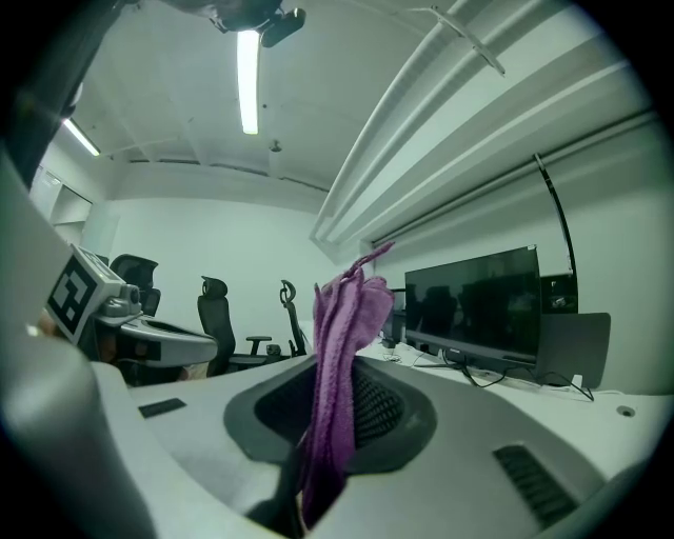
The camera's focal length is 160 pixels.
Input: So how far away from us is the point at (210, 171) in this picture? (Unit: metres)
Output: 2.10 m
Input: So how far away from us is the point at (352, 246) in this picture? (Unit: metres)
Output: 2.14 m
Input: So how far away from us is the point at (332, 314) in this picture? (Unit: metres)
Output: 0.10 m
Input: So how far away from us is the cloth @ (340, 358) in this picture? (Unit: metres)
Output: 0.09 m
Input: So how far away from us is the point at (441, 242) in this picture? (Unit: metres)
Output: 1.06 m
Input: So how far away from us is the point at (241, 233) in this picture? (Unit: metres)
Output: 2.14 m
Input: Which is the far one, the point at (254, 287) or the point at (343, 353)?
Output: the point at (254, 287)
Input: Find the distance between the point at (210, 171) and the cloth @ (340, 358). (Unit: metres)
Output: 3.58 m
